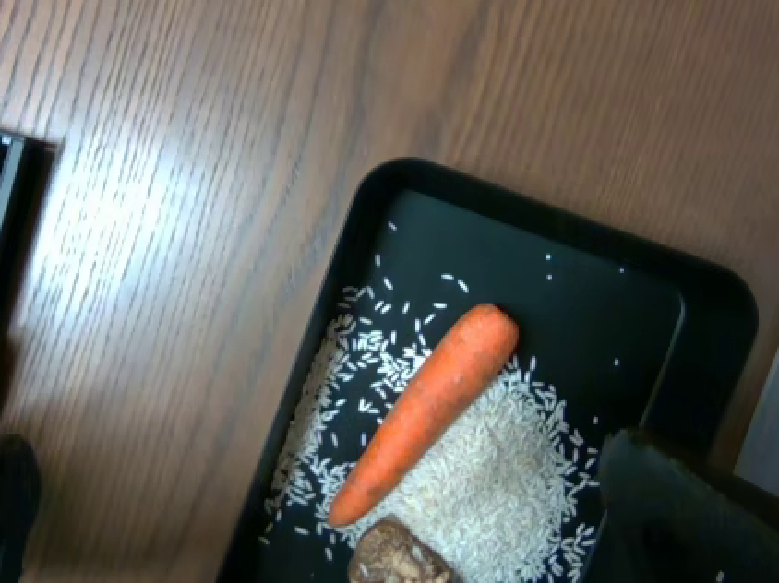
[request] State whether the carrot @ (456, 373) appears left or right of the gripper.
[reply] right
[request] camera to the black tray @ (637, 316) distance pls
[reply] approx. 298 millimetres
[request] How should I move, left or right, to get my gripper in line with the black tray?
[reply] right
[request] Would the gripper still be short of the carrot after advancing 200 millimetres in the direction it points?
[reply] nope
